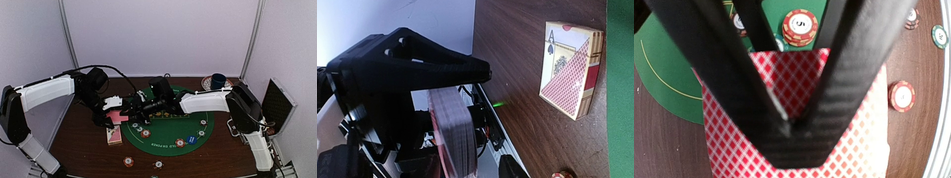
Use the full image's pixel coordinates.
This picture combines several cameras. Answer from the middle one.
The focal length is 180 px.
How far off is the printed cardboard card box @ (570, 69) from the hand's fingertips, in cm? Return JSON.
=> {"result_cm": 13.1}
